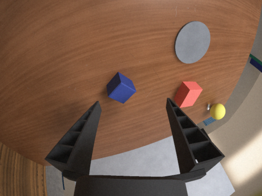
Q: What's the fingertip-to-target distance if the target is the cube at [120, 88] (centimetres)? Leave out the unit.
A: 3.7
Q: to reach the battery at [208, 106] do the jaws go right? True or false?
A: true
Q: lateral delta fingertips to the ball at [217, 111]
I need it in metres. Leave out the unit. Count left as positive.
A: -0.299
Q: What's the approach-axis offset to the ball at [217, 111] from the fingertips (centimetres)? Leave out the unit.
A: 14.5
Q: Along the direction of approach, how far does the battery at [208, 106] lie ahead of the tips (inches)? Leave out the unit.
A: 6.5
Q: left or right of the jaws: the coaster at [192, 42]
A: right
